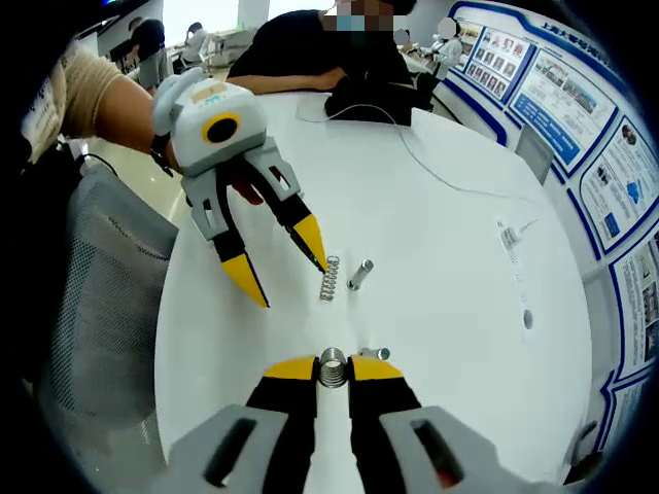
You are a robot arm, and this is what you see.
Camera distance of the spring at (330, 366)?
approx. 4.3 in
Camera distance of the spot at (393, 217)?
approx. 12.5 in
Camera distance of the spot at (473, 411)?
approx. 7.7 in
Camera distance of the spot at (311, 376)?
approx. 3.2 in
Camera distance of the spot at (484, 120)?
approx. 76.8 in
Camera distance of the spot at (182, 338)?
approx. 7.6 in
